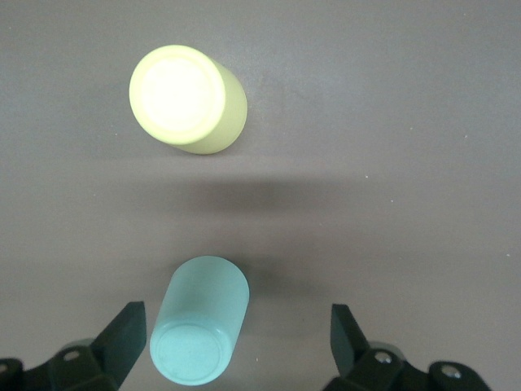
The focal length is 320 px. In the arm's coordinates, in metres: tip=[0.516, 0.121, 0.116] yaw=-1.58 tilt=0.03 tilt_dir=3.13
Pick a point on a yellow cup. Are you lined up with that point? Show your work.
Yellow cup: pixel (189, 102)
Going straight down, the gripper lands at: (249, 242)
Error right in the picture: about -0.030 m
Error up in the picture: about 0.111 m
Picture right, in the arm's axes = (cos(yaw), sin(yaw)) = (cos(-1.58), sin(-1.58)) = (-0.009, -1.000)
Picture up, in the arm's axes = (-sin(yaw), cos(yaw)) = (1.000, -0.009)
Move = error right * picture right + error up * picture up = -0.030 * (-0.009, -1.000) + 0.111 * (1.000, -0.009) = (0.111, 0.029) m
Goal = tip + move = (0.516, 0.121) + (0.111, 0.029) = (0.627, 0.150) m
Distance to move = sqrt(0.111^2 + 0.029^2) = 0.115 m
Lined up (within 0.02 m)? 0.115 >= 0.02, so no
